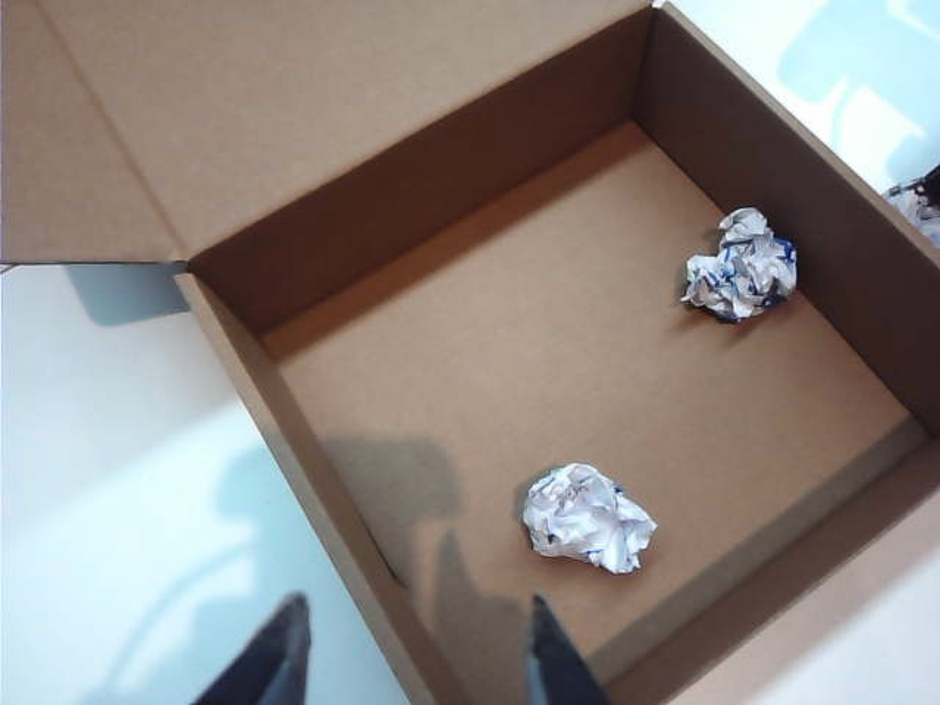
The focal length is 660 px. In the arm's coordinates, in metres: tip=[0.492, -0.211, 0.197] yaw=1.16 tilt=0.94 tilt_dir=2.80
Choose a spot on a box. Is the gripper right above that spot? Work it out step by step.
Box: pixel (435, 212)
Where the gripper would land: (489, 648)
Error right in the image ~ -0.023 m
Error up in the image ~ 0.163 m
Image right, in the arm's axes = (cos(yaw), sin(yaw)) = (cos(1.16), sin(1.16)) = (0.399, 0.917)
Image up, in the arm's axes = (-sin(yaw), cos(yaw)) = (-0.917, 0.399)
Move = error right * image right + error up * image up = -0.023 * (0.399, 0.917) + 0.163 * (-0.917, 0.399) = (-0.159, 0.044) m
Target = tip + move = (0.492, -0.211) + (-0.159, 0.044) = (0.333, -0.167) m
Distance to move = sqrt((-0.159)**2 + 0.044**2) = 0.165 m
Lined up (within 0.02 m)? 0.165 >= 0.02, so no
